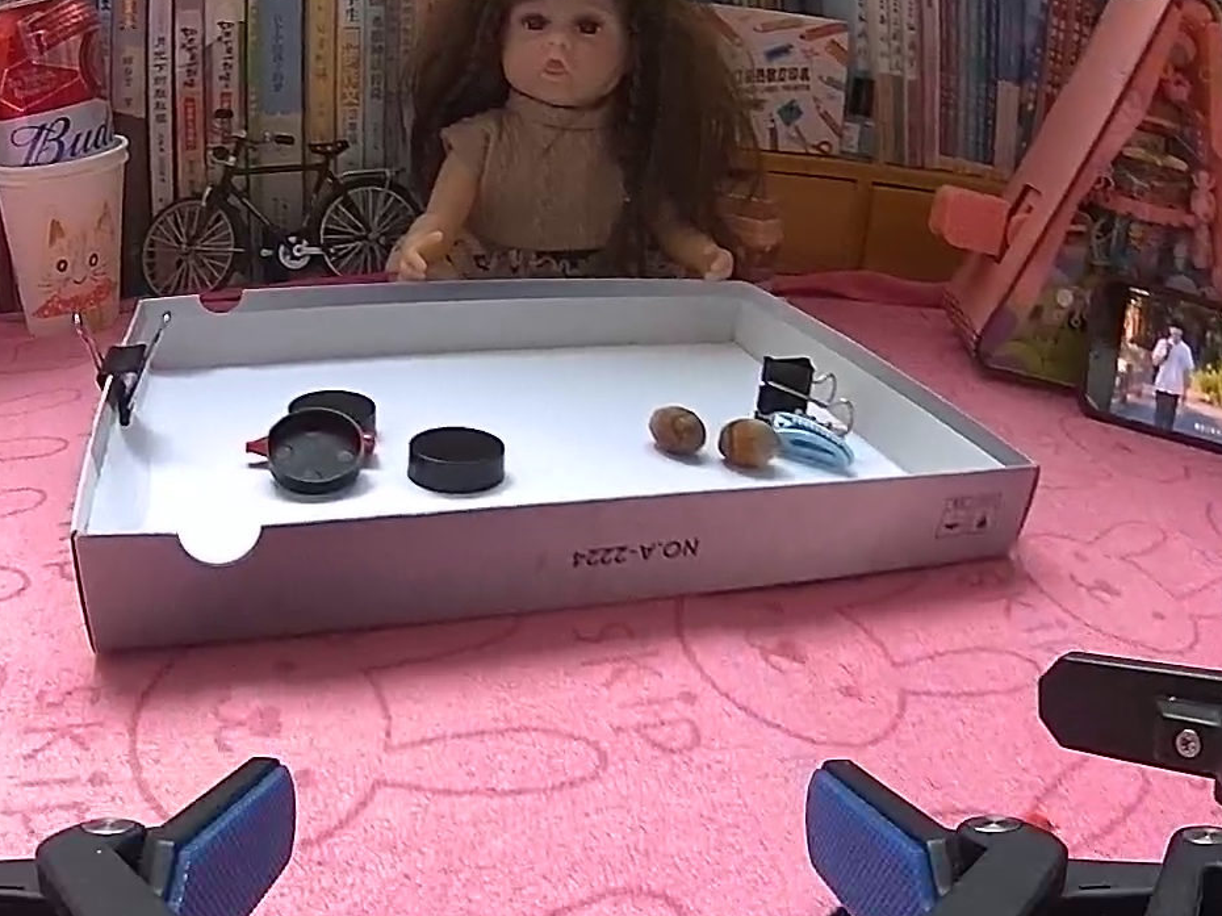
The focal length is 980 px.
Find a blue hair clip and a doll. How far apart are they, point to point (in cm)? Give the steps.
Blue hair clip: at (808, 440), depth ≈ 37.7 cm
Doll: at (581, 126), depth ≈ 49.1 cm
Gap in the image plane ≈ 20.0 cm
Depth gap = 49.1 - 37.7 = 11.4 cm
Total distance = sqrt(gap in the image plane^2 + depth gap^2) = sqrt(20.0^2 + 11.4^2) = 23.0 cm
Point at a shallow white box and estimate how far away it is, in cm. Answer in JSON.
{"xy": [187, 542], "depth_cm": 22.8}
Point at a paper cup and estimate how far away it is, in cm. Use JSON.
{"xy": [63, 214], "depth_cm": 43.3}
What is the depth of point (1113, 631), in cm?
28.7
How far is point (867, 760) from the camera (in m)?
0.228
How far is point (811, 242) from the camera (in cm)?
63.7
